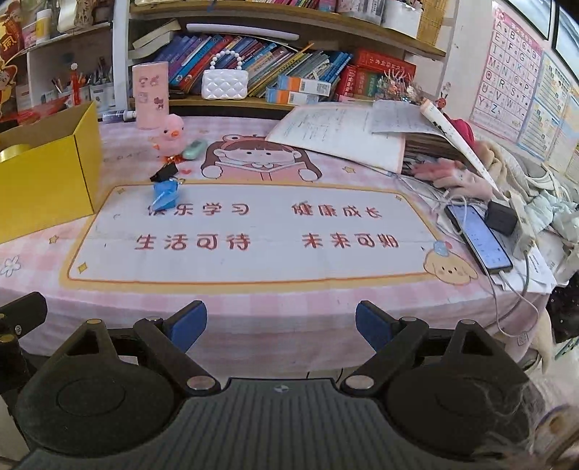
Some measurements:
Question: Say which is nearer to the lens: the printed mat at (253, 231) or the point at (170, 136).
Answer: printed mat

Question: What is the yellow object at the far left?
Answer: An open yellow box

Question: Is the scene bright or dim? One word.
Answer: Bright

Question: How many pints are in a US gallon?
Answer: Eight pints

Question: How far does the point at (170, 136) sit from the printed mat at (253, 231) in m? Just the number.
Answer: 0.225

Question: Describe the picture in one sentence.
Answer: A robot gripper faces a cluttered desk with a pink cartoon mat, a row of books, a phone with cables and assorted small items.

Question: What's the camera depth reading for the point at (165, 172) in m? Just the number.
Answer: 0.379

